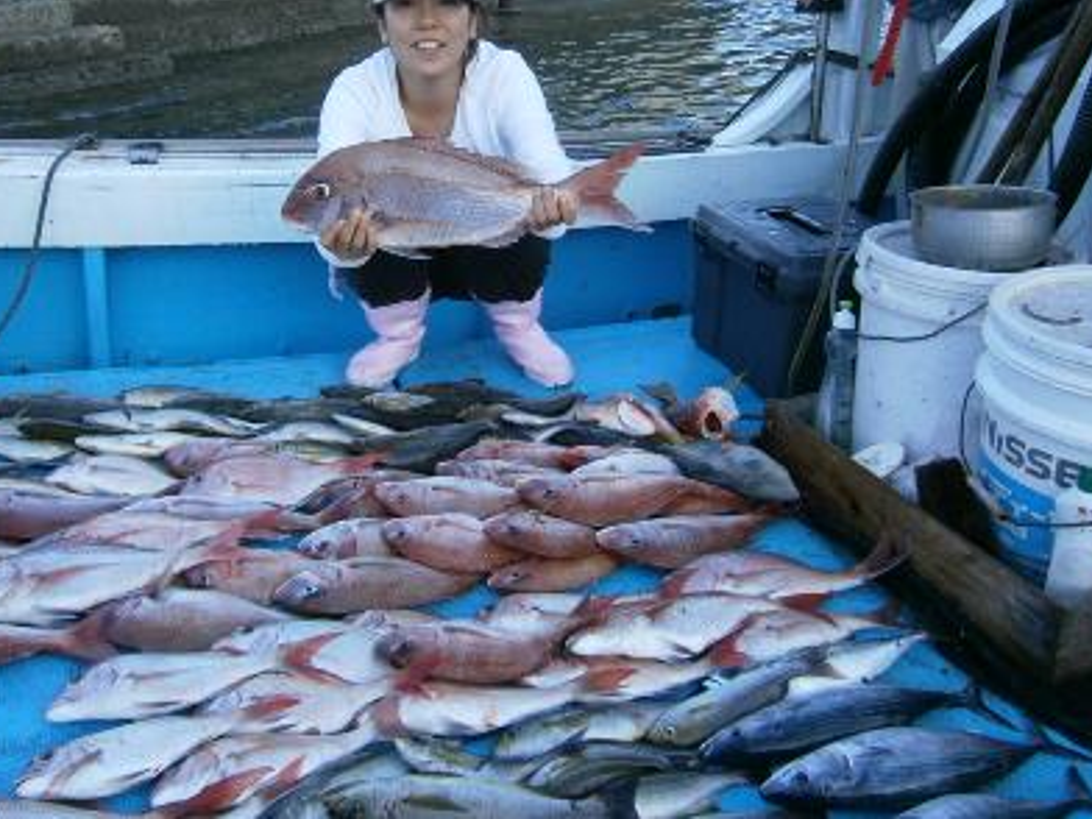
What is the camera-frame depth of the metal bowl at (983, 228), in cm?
238.1
